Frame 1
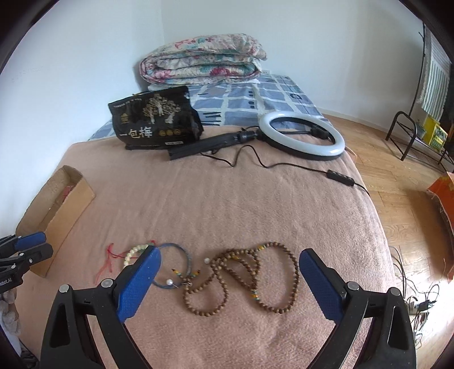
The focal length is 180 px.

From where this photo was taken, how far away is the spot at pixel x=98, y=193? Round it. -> Approx. 33cm.
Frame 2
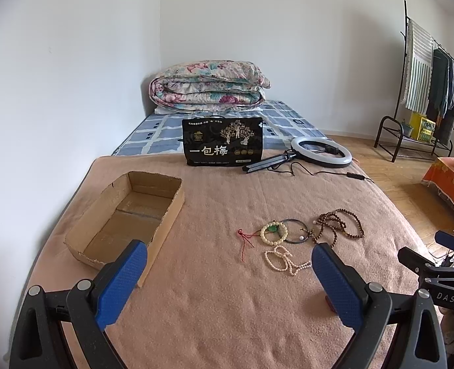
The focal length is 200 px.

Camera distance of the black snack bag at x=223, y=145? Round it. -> Approx. 60cm.
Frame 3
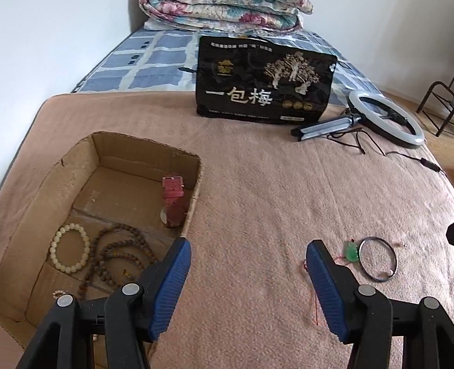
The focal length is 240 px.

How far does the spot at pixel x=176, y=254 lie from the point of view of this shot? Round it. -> Approx. 11cm.
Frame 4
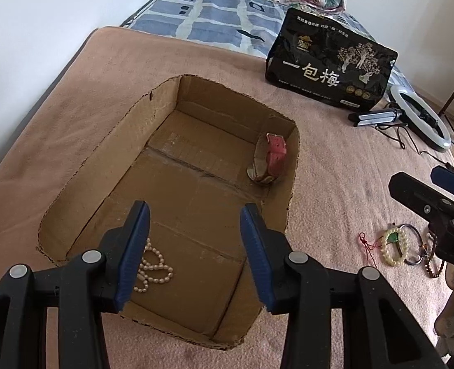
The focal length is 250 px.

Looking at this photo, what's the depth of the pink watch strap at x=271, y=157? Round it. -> Approx. 26cm.
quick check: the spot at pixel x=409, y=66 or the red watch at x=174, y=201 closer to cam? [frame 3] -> The red watch at x=174, y=201.
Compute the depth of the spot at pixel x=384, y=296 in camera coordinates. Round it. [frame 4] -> Approx. 6cm.
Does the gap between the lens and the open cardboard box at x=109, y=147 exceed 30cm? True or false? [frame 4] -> False.
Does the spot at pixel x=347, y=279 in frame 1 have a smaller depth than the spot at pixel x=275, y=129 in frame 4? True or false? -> True.
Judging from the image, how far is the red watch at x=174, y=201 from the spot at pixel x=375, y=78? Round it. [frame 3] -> Approx. 201cm.
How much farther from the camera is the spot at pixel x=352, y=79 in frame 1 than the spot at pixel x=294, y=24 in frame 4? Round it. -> 64cm.
